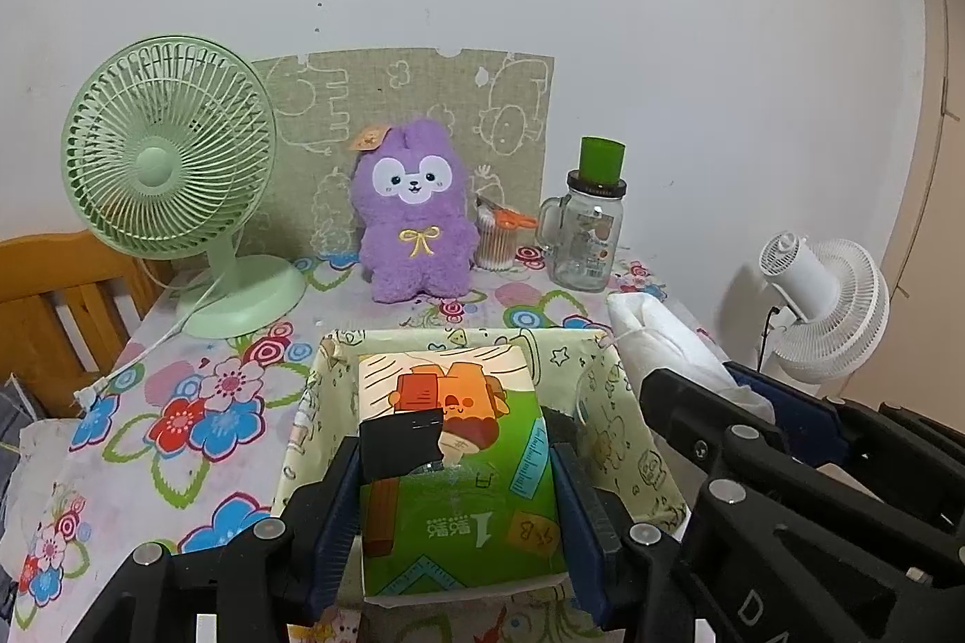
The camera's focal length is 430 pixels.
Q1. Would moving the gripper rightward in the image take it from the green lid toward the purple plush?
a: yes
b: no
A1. b

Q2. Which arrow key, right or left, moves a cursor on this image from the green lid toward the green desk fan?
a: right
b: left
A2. b

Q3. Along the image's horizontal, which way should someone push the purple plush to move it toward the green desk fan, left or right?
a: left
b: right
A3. a

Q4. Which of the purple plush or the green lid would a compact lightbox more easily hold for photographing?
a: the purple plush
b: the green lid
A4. b

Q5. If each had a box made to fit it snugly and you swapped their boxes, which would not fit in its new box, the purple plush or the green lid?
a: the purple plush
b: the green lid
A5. a

